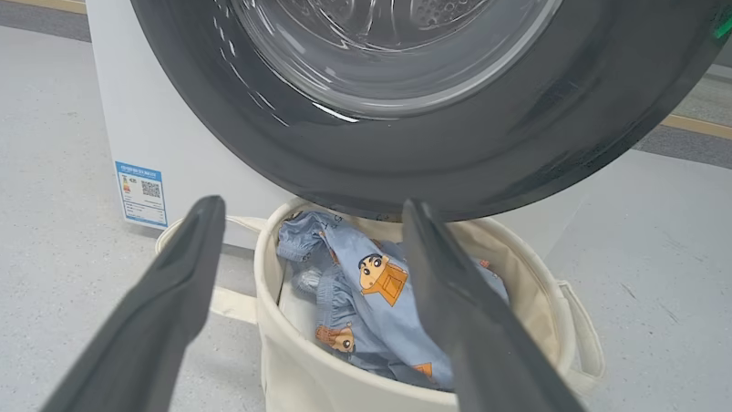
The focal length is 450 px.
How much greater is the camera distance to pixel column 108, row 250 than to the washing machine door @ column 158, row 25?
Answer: Approx. 237 millimeters
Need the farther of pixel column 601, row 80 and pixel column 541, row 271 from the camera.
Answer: Pixel column 541, row 271
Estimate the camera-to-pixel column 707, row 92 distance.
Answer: Approx. 1429 millimeters
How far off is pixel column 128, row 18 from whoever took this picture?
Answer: Approx. 480 millimeters
